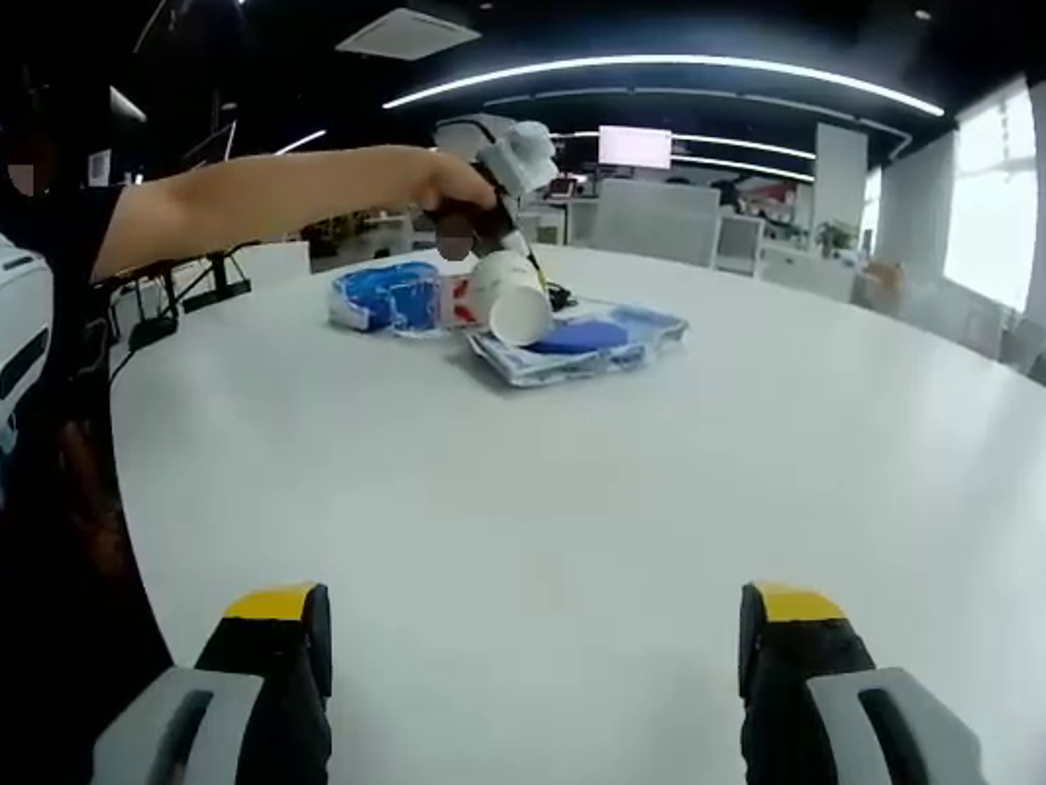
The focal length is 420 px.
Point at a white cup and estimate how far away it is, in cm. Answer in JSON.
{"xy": [509, 295], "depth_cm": 32.7}
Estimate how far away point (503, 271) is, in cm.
34.7
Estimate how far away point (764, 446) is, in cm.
24.2
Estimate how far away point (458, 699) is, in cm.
11.2
